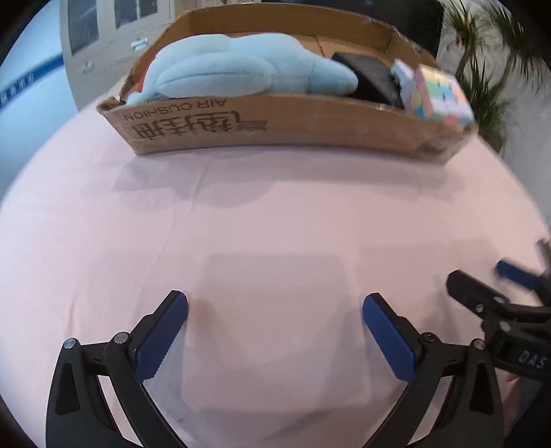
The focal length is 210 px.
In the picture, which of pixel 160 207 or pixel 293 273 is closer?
pixel 293 273

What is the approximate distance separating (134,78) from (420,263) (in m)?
0.31

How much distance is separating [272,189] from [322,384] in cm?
13.6

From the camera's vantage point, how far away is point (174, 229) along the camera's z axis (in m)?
0.14

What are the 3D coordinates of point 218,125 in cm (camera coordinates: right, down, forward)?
(-4.6, -8.3, 15.4)

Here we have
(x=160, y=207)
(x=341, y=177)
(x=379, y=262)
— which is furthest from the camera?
(x=341, y=177)

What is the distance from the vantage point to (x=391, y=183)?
6.81 inches

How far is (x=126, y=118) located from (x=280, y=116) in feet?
0.42

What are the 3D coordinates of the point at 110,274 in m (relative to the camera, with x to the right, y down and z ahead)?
(-0.114, 0.033, 0.111)

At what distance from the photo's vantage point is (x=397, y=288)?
0.370 feet

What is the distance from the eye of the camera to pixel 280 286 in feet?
0.38

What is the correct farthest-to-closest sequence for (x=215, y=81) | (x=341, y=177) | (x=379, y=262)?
(x=341, y=177) → (x=379, y=262) → (x=215, y=81)

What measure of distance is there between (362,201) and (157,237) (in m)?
0.16

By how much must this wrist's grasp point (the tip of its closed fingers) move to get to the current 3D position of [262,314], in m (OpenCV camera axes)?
(-0.006, 0.011, -0.025)

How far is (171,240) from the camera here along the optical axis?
131mm

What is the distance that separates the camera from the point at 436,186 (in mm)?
179

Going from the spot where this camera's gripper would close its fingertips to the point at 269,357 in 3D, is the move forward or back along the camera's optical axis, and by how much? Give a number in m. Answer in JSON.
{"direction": "back", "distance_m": 0.039}

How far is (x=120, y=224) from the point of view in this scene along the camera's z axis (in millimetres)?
136

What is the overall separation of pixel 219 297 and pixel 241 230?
0.05 metres

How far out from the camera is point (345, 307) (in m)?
0.11

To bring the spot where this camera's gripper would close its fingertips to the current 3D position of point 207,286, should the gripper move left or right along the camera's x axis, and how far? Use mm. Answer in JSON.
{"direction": "left", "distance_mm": 38}

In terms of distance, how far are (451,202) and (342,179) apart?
132 mm

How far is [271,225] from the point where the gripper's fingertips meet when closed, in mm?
37

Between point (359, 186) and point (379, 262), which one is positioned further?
point (359, 186)

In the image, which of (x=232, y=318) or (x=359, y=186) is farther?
(x=359, y=186)

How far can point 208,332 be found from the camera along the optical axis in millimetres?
98

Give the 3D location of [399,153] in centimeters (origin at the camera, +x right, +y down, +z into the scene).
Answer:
(13.7, -8.1, 19.1)
